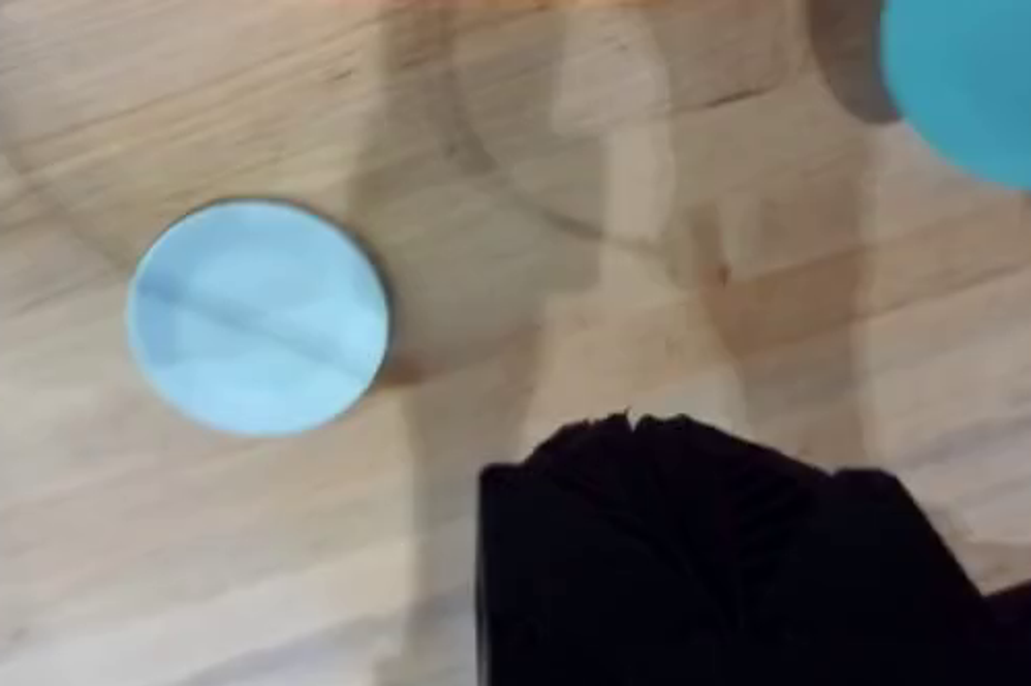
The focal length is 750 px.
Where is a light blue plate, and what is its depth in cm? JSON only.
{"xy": [257, 308], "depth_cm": 34.3}
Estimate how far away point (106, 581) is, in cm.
40.1
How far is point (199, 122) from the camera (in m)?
0.31
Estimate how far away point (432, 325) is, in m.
0.37
